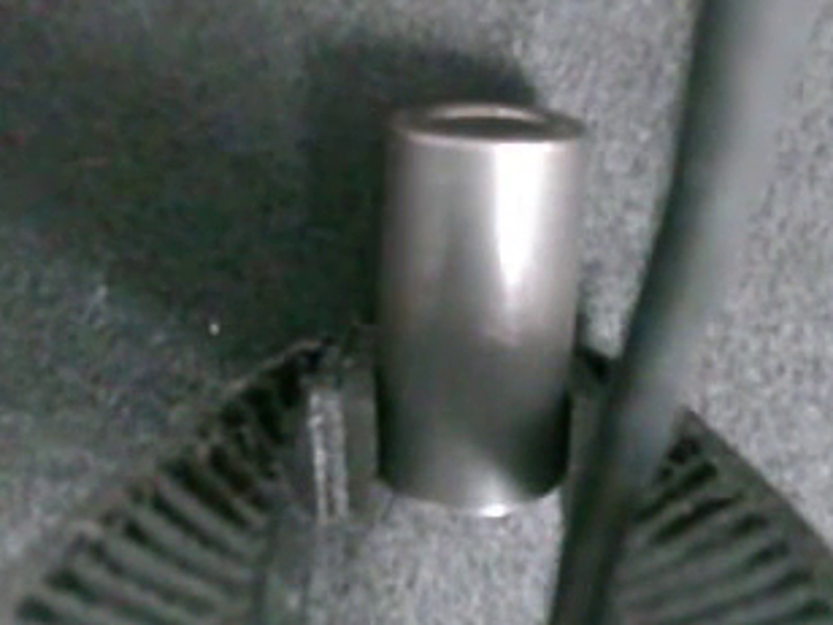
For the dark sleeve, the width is two centimetres.
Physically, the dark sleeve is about four centimetres in length.
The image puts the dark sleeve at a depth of thirteen centimetres.
